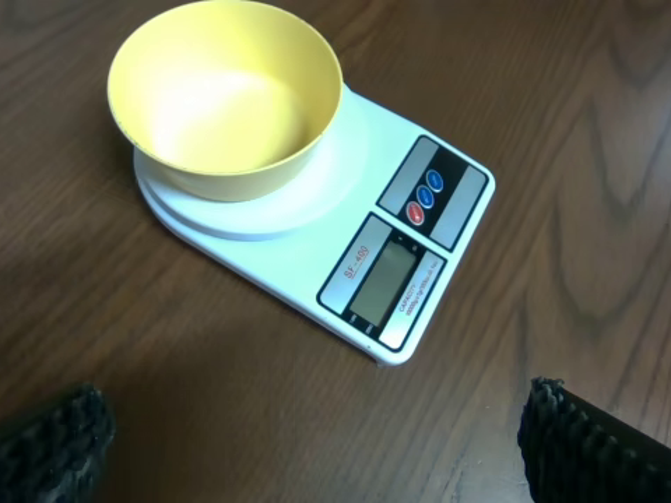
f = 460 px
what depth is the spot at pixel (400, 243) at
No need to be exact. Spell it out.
two hundred seventy-four millimetres

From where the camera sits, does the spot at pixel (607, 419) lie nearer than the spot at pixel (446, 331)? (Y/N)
Y

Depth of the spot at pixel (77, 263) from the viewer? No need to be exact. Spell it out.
two hundred sixty-five millimetres

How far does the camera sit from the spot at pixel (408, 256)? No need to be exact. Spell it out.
two hundred seventy-two millimetres

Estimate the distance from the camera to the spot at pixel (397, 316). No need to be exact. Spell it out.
two hundred fifty-six millimetres

